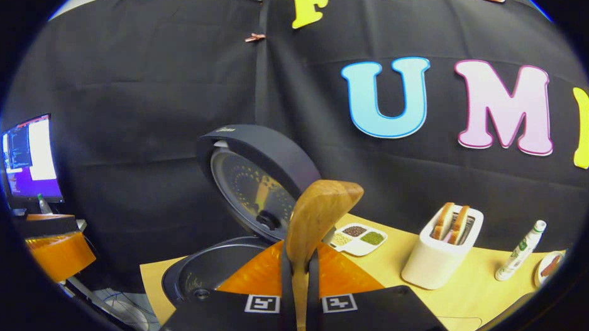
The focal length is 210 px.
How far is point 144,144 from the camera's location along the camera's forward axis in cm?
80.9

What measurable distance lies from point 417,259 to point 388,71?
65.3 cm

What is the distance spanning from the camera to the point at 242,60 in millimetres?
941

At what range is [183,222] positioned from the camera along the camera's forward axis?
1.034 metres

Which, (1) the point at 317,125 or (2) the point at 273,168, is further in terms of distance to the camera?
(1) the point at 317,125

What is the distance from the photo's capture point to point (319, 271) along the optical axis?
0.098 metres

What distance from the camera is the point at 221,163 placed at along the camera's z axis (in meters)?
0.278

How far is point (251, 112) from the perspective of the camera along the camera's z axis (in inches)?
40.81

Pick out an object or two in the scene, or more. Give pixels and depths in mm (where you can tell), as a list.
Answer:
- cooker lid (253,172)
- wooden table (395,262): 436 mm
- white tube (520,252)
- monitor (28,156)
- wooden spoon (324,208): 100 mm
- white chopstick holder (440,250): 280 mm

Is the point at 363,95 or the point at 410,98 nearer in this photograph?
the point at 410,98

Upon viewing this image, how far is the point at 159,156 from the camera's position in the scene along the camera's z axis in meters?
0.879

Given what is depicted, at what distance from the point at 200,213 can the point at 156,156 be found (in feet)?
1.486

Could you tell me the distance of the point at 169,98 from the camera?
2.592 ft

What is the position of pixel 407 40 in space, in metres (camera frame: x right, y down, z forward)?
(0.396, -0.486, 0.485)

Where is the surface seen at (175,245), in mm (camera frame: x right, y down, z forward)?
(-750, 584, 1013)

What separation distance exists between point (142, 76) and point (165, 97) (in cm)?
18.8

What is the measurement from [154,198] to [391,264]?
1.144 meters

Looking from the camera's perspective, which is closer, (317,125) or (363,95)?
(363,95)
